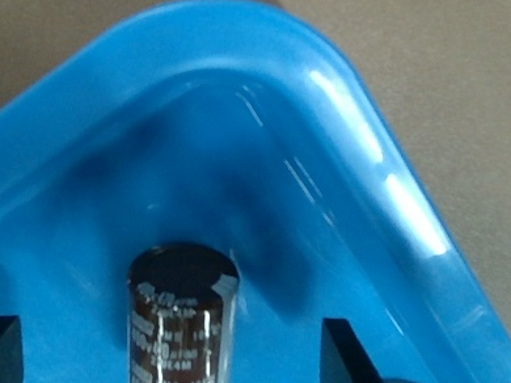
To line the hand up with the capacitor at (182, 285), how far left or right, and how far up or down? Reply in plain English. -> Shift it 0.005 m right and 0.031 m up.
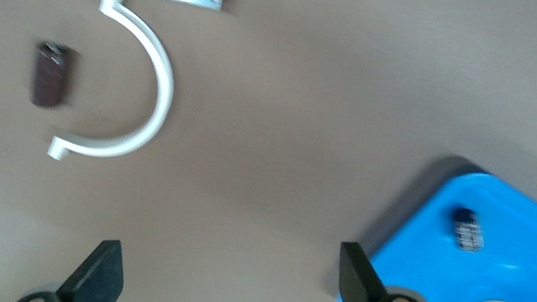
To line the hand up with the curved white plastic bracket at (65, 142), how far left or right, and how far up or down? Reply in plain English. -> Shift it 0.192 m left and 0.020 m up.
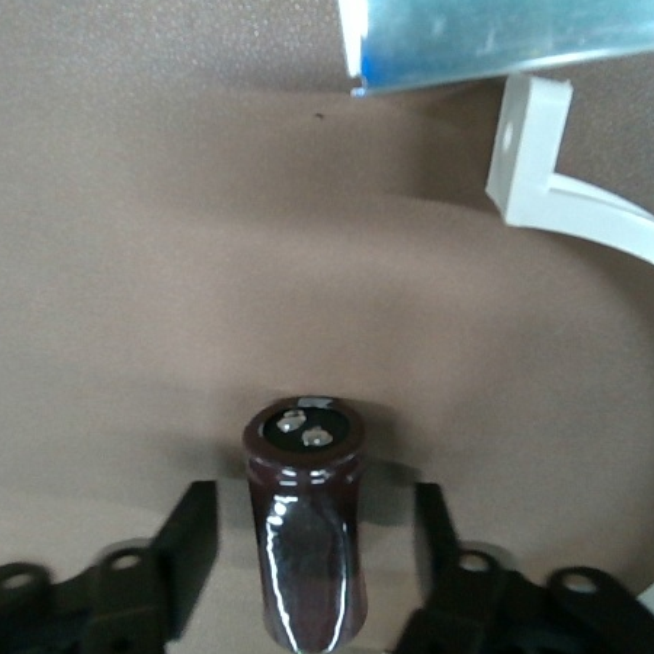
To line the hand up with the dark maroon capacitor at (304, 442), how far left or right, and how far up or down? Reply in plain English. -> Shift it 0.000 m left and 0.035 m up.
